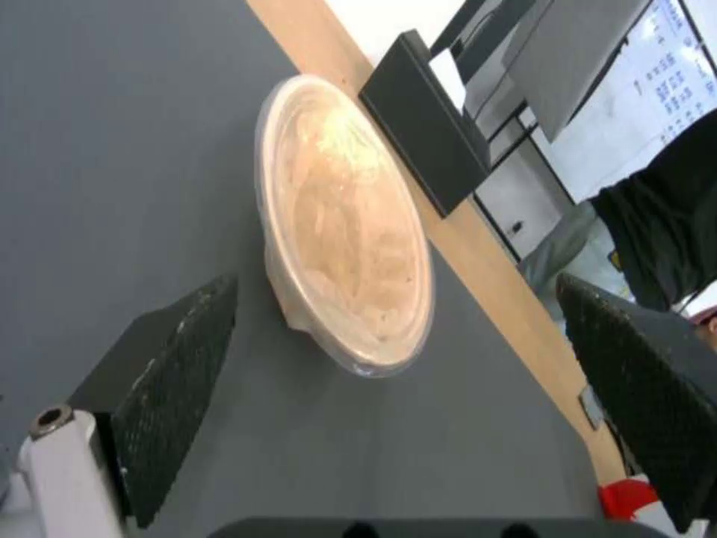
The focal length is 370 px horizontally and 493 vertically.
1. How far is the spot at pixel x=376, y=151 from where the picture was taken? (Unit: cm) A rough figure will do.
33
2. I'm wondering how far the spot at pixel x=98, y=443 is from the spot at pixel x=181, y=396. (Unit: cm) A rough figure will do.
2
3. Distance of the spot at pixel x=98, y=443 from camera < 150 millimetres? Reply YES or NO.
YES
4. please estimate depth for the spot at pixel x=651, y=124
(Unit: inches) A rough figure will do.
83
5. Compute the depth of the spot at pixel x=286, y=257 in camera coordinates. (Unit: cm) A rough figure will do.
17
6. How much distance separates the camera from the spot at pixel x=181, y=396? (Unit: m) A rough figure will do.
0.09
